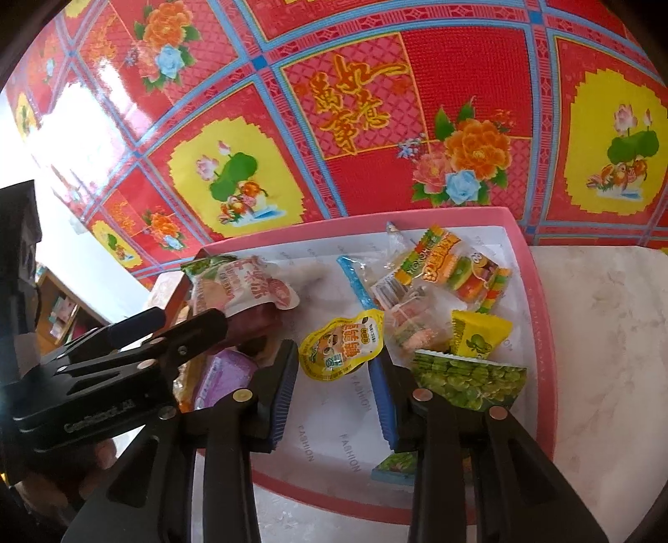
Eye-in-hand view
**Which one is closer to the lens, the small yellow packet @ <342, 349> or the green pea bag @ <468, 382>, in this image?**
The green pea bag.

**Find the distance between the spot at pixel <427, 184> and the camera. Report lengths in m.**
Roughly 0.145 m.

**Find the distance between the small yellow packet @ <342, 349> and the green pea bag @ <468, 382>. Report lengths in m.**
Roughly 0.058 m.

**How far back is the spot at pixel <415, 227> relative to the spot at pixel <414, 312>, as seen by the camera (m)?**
Roughly 0.039 m.

